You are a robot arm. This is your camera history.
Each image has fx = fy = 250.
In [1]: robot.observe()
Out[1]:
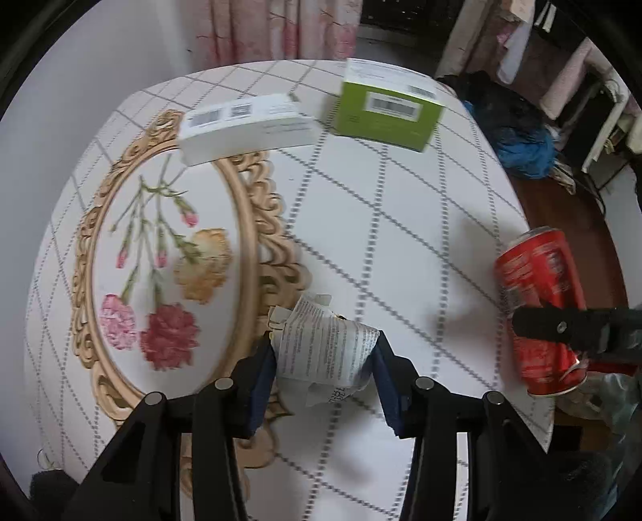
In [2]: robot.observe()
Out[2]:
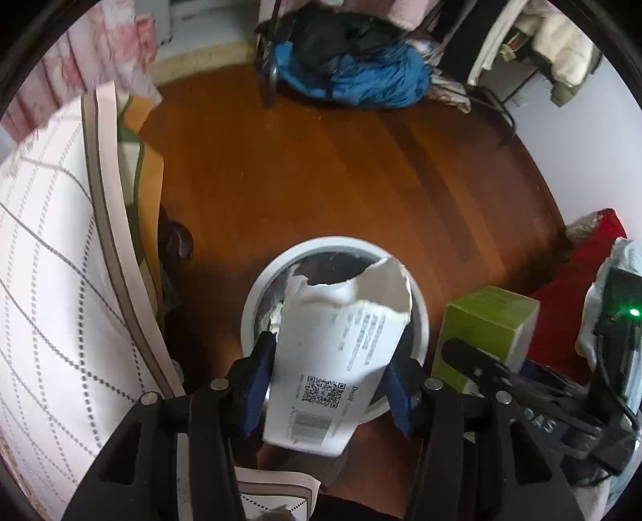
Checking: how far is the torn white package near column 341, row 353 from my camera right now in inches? 3.8 inches.
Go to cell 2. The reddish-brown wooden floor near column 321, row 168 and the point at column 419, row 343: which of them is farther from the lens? The reddish-brown wooden floor near column 321, row 168.
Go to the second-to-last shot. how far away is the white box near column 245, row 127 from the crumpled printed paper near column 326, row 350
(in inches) 6.5 inches.
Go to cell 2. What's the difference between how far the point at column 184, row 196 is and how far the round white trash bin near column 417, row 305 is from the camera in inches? 8.7 inches.
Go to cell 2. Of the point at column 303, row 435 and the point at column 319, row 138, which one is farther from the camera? The point at column 319, row 138.
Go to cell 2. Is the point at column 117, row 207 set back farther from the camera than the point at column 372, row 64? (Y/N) N.
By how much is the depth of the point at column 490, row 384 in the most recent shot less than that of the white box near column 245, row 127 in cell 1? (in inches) 2.3 inches.
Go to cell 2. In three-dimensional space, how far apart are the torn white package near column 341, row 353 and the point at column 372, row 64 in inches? 33.1 inches.
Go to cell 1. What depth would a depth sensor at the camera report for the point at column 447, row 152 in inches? 8.0 inches.
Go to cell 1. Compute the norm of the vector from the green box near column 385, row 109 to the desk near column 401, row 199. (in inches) 3.0 inches.
